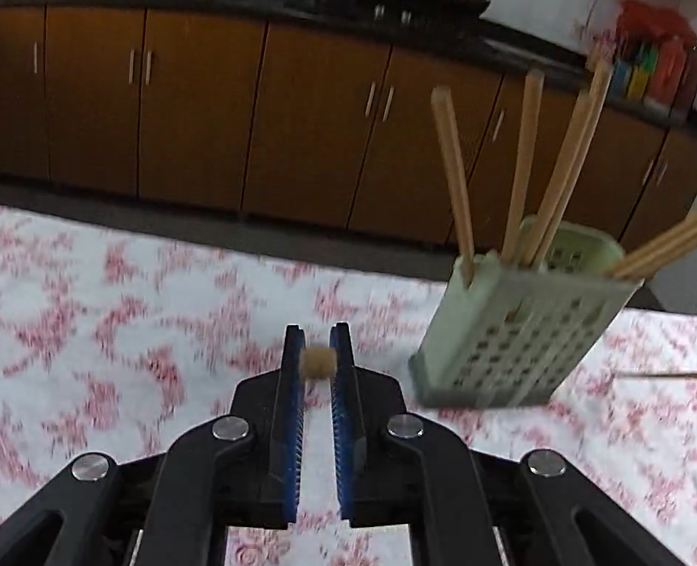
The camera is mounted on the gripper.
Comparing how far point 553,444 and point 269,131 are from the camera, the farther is point 269,131.
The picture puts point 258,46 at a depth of 1.2 m.
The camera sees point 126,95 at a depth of 1.2 m.
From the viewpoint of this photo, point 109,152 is 1.4 m away.
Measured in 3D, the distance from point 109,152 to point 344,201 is 0.8 m.
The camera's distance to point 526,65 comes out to 1.4 m.
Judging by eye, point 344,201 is 1.6 m from the camera.
